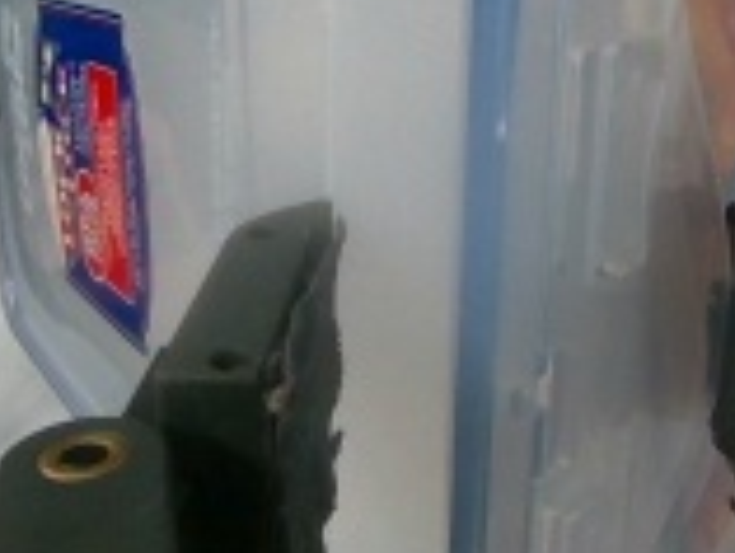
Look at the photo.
- What distance is there between pixel [7, 110] and pixel [442, 485]? Measure in inches. Tell me briefly.
- Around 7.0 inches, point to point.
- How far into the scene is pixel [526, 485], counting from the camera? Measure in inches. Tell me briefly.
- Estimated at 3.5 inches.
- Between pixel [573, 189] and pixel [21, 372], which is nearer the lens? Answer in a sentence.
- Pixel [573, 189] sits closer.
- distance camera pixel [2, 414]
Measure in inches. Tell me briefly.
- Close to 16.6 inches.
